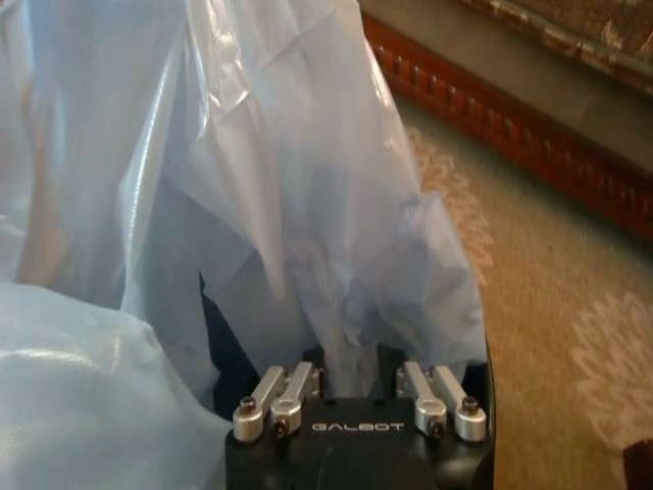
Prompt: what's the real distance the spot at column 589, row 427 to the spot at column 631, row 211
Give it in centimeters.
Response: 35.0 cm.

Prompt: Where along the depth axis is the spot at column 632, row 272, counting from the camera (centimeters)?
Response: 68.5 cm.

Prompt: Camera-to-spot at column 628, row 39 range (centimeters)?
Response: 45.8 cm.

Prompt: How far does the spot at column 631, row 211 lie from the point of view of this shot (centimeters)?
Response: 62.4 cm.

